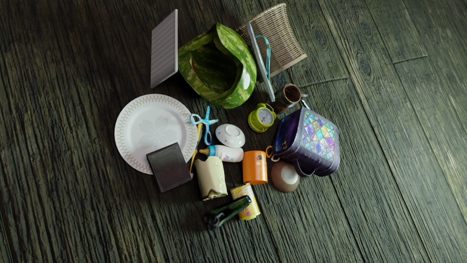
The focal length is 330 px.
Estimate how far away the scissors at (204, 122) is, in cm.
106.3
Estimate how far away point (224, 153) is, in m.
1.034
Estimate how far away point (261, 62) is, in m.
1.029
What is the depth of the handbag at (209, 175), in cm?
98.4
